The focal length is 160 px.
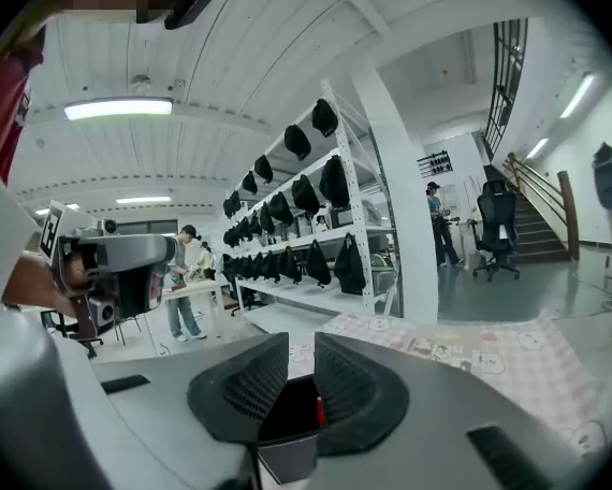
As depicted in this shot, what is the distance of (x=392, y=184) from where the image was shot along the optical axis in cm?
104.5

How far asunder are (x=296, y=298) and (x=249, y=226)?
2.898 ft

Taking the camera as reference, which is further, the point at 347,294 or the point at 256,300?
the point at 256,300

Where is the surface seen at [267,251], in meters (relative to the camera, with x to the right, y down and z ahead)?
(-0.348, 0.063, 1.454)

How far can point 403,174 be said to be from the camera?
100.2cm

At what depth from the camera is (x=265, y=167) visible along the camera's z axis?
1288 millimetres

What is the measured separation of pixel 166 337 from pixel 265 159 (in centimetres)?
288.0

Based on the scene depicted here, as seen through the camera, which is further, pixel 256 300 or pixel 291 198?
pixel 256 300

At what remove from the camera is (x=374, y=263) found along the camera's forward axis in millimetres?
942

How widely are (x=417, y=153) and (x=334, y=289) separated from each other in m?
7.160

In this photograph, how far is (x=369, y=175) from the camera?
114.2cm

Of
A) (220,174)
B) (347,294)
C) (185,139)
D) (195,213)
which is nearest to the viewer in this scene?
(347,294)

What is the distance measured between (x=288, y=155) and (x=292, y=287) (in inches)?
49.16

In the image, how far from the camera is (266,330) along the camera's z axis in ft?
5.829

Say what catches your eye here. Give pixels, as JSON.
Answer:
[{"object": "marker", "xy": [320, 413]}]

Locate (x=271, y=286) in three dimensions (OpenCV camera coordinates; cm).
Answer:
(-35.4, 42.0, 159.1)

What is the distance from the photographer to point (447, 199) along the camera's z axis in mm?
4659

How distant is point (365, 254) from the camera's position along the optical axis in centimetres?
74.9
